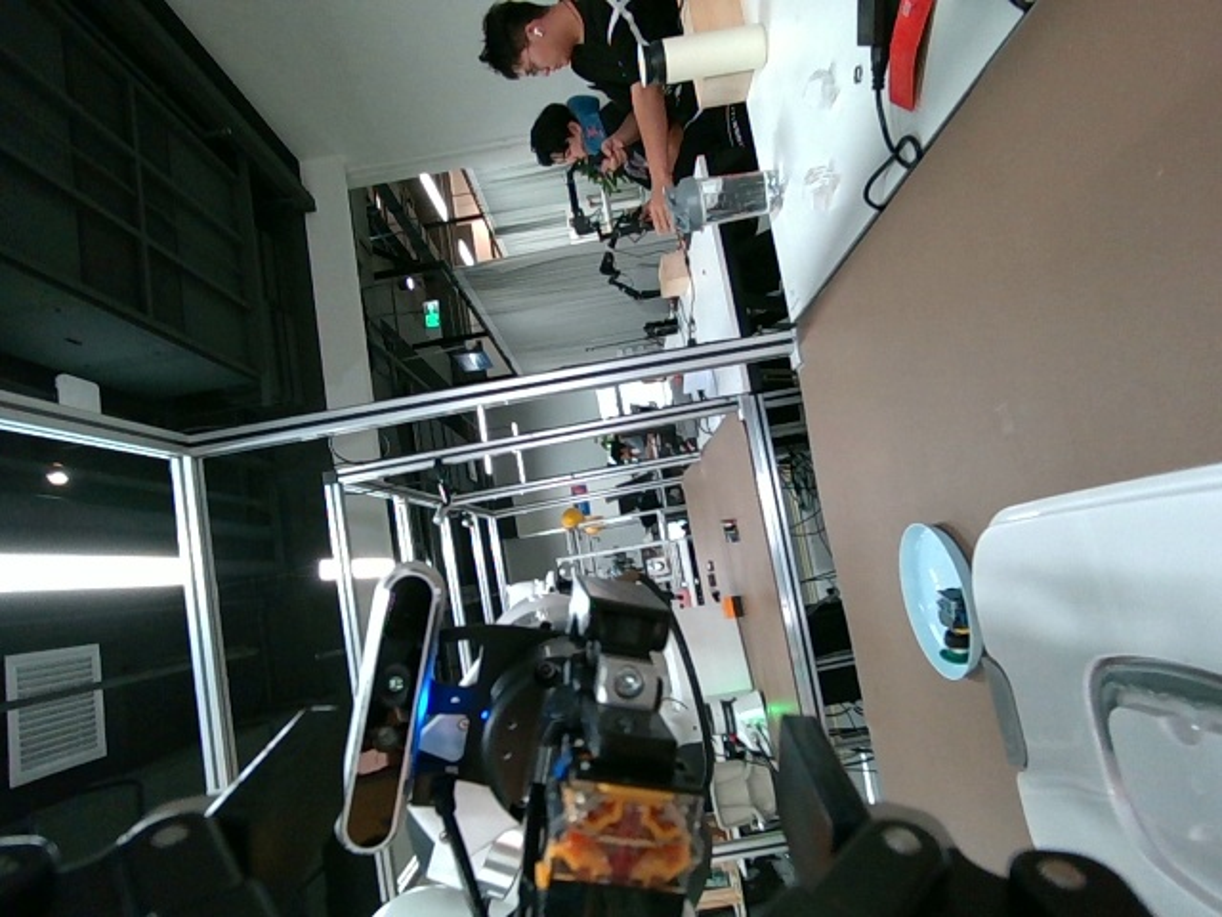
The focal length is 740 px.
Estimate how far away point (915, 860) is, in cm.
9.9
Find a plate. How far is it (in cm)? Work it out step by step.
Position in the image: (936, 568)
Edge pixels: (927, 526), (952, 678)
Span in the image = √((952 − 927)² + (678 − 526)²) = 154 px
Real span ≈ 17.9 cm
Distance from the camera = focal length × real span ÷ span in the image = 740 × 17.9 ÷ 154 = 86.0 cm
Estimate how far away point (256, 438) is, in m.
1.36
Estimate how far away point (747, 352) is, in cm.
137.5
